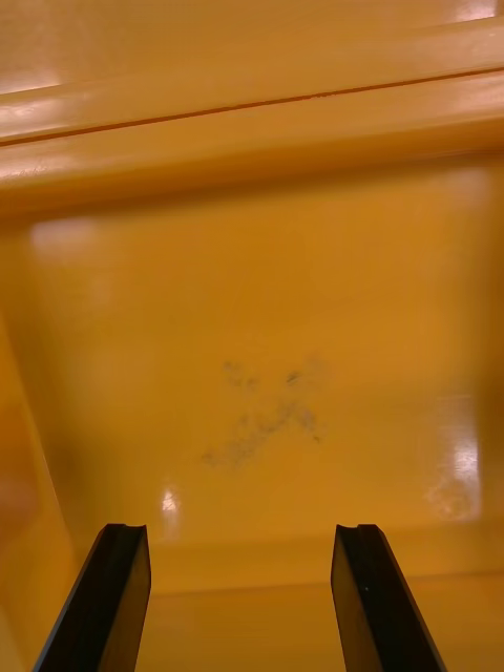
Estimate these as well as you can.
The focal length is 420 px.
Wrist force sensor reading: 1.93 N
<question>So how far away from us is point (x=266, y=143) in this picture?</question>
<answer>Approximately 0.147 metres</answer>
<question>Distance of the bare orange bin floor @ (x=264, y=347) from the lens?</question>
<answer>Approximately 0.235 metres</answer>
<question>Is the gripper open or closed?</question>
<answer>The gripper is open, with a clear gap between its two fingers.</answer>
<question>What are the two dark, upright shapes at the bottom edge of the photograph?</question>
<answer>They are the fingers of the gripper.</answer>
<question>In terms of depth, which comes first from the camera: point (x=269, y=146) or point (x=421, y=328)?</question>
<answer>Point (x=269, y=146)</answer>
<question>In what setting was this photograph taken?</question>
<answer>The photograph looks down into a smooth, glossy, orange-yellow container with raised sides.</answer>
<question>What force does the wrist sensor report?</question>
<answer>The wrist sensor reports a force of 1.93 N.</answer>
<question>Quick one: depth of point (x=86, y=177)?</question>
<answer>Approximately 0.156 metres</answer>
